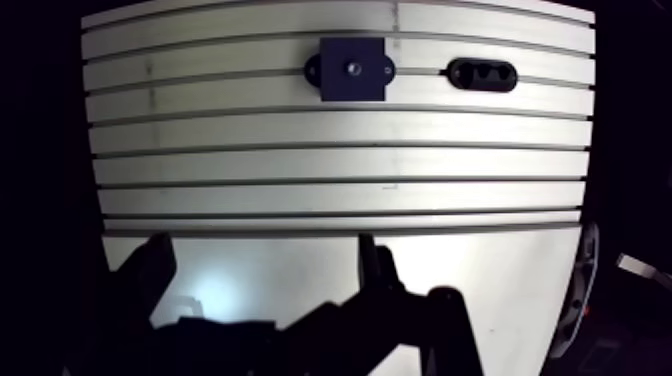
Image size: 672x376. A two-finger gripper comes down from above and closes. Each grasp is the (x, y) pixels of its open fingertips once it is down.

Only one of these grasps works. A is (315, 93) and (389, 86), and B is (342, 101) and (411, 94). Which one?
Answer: A

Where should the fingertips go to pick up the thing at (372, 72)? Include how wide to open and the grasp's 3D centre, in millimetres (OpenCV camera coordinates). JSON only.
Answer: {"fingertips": [[314, 70], [389, 70]], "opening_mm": 90, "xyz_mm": [24, -153, 441]}

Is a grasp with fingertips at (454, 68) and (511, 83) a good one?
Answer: No

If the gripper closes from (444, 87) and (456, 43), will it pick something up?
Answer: No

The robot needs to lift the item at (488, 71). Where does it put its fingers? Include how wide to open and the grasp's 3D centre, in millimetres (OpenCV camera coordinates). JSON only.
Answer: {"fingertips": [[482, 98], [484, 53]], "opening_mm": 62, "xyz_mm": [207, -167, 476]}

